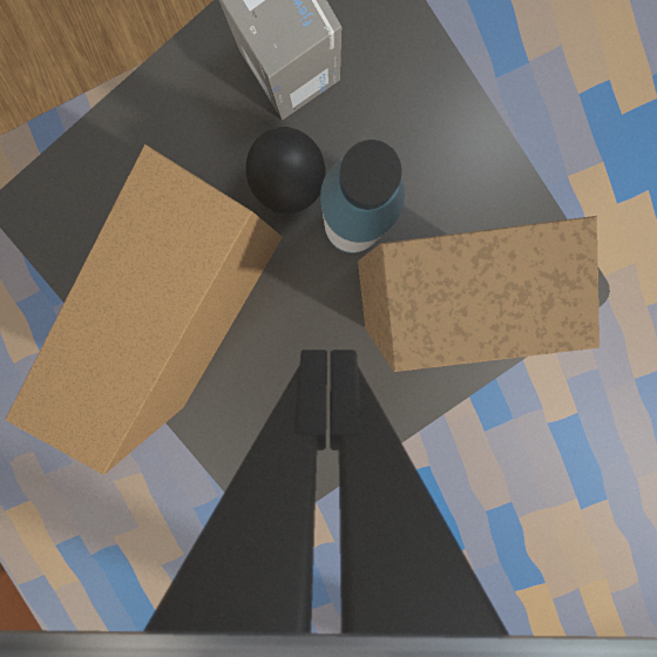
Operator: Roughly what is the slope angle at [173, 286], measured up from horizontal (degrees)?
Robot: 0°
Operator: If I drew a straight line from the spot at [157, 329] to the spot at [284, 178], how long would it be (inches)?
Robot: 6 inches
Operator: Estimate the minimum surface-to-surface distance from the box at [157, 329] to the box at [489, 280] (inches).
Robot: 3 inches
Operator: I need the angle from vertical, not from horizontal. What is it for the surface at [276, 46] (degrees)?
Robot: 90°
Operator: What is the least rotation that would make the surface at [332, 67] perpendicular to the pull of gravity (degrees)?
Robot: 90°
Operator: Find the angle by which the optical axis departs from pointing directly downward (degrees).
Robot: 8°
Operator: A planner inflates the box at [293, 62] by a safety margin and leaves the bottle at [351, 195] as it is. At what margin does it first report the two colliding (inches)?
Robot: 3 inches
